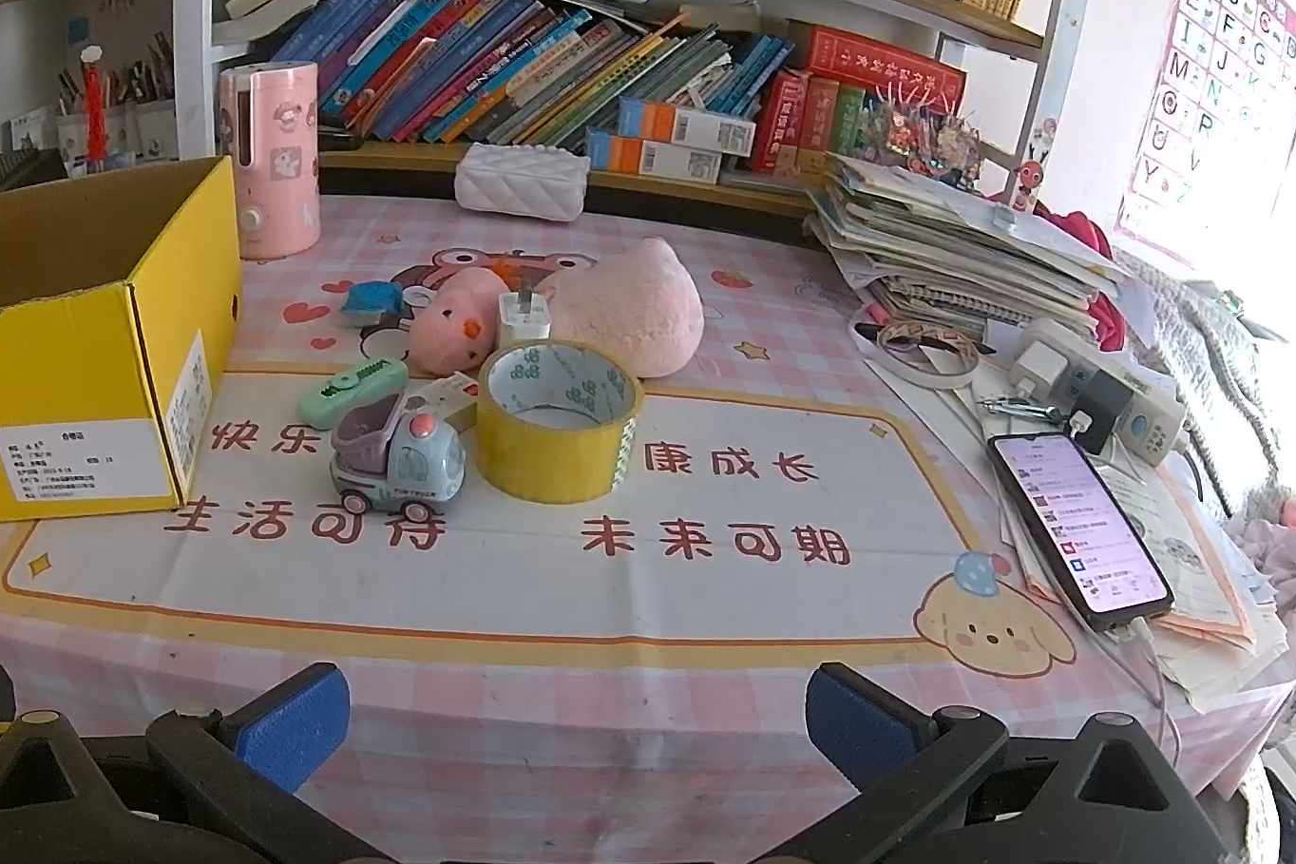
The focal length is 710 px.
The distance between the lens and the pink cylinder at pixel x=264, y=111 is 44.3cm.
The tape roll at pixel x=570, y=441 is approximately 7.3cm in width.
